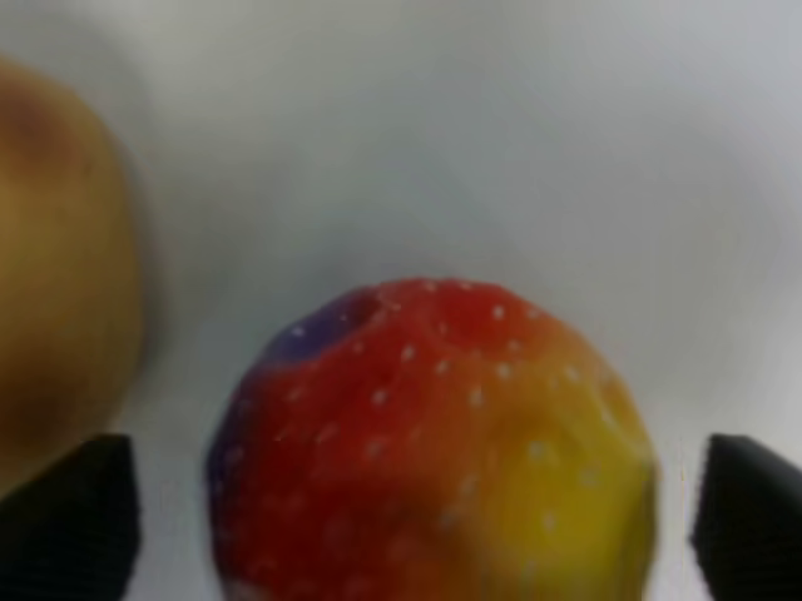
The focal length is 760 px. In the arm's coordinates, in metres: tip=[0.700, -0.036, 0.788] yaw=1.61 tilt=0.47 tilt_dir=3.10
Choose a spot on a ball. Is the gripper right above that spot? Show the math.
Ball: at (439, 440)
Where the gripper would land: (419, 491)
Gap right in the image ≈ -0.001 m
Gap up in the image ≈ 0.011 m
Image right, in the arm's axes = (cos(yaw), sin(yaw)) = (cos(1.61), sin(1.61)) = (-0.039, 0.999)
Image up, in the arm's axes = (-sin(yaw), cos(yaw)) = (-0.999, -0.039)
Move = gap right · image right + gap up · image up = -0.001 · (-0.039, 0.999) + 0.011 · (-0.999, -0.039) = (-0.011, -0.001) m
New position = tip + move = (0.700, -0.036) + (-0.011, -0.001) = (0.689, -0.037) m
Length of the move = √((-0.011)² + (-0.001)²) = 0.011 m
Lined up (within 0.02 m)? 0.011 < 0.02, so yes
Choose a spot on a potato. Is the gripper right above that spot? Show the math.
Potato: at (57, 313)
Where the gripper would land: (419, 491)
Gap right in the image ≈ -0.051 m
Gap up in the image ≈ 0.027 m
Image right, in the arm's axes = (cos(yaw), sin(yaw)) = (cos(1.61), sin(1.61)) = (-0.039, 0.999)
Image up, in the arm's axes = (-sin(yaw), cos(yaw)) = (-0.999, -0.039)
Move = gap right · image right + gap up · image up = -0.051 · (-0.039, 0.999) + 0.027 · (-0.999, -0.039) = (-0.025, -0.052) m
New position = tip + move = (0.700, -0.036) + (-0.025, -0.052) = (0.675, -0.088) m
Length of the move = √((-0.025)² + (-0.052)²) = 0.058 m
Lined up (within 0.02 m)? 0.058 ≥ 0.02, so no
